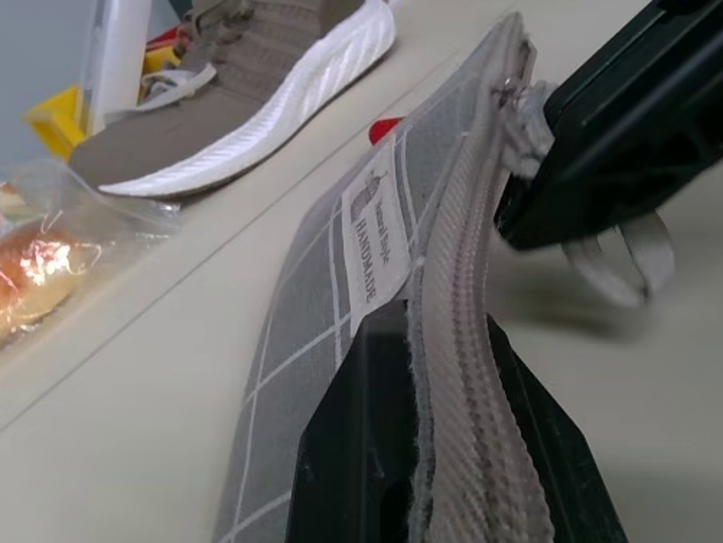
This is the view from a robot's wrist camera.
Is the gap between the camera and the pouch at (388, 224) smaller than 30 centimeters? yes
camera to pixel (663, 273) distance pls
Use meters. 0.126 meters
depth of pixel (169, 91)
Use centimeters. 35.4 centimeters
